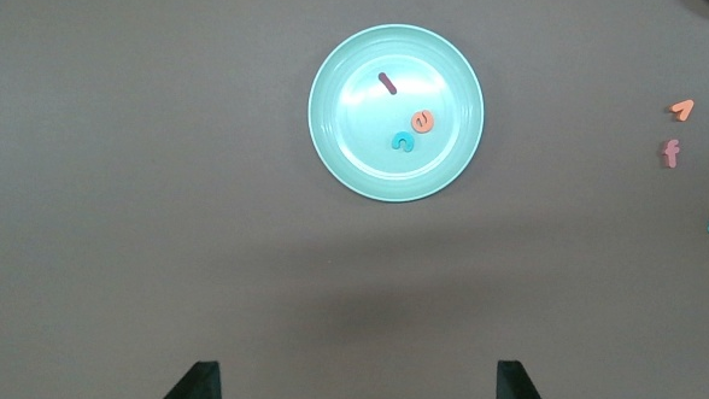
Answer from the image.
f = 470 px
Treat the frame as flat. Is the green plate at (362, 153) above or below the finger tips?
Above.

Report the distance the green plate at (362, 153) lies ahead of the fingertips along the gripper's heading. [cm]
39.1cm.

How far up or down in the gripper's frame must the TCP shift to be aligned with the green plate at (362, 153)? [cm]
Up by 7.6cm.

